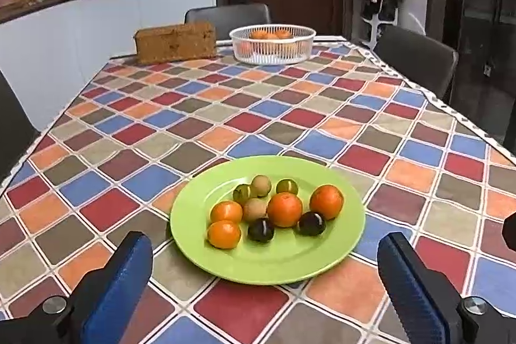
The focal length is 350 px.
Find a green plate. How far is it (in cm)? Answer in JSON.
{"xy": [291, 258], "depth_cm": 33.1}
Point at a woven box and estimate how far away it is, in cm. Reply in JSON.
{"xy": [192, 41], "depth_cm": 100.1}
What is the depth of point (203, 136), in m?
0.58
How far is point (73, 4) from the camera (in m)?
1.71
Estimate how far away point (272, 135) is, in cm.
57.7
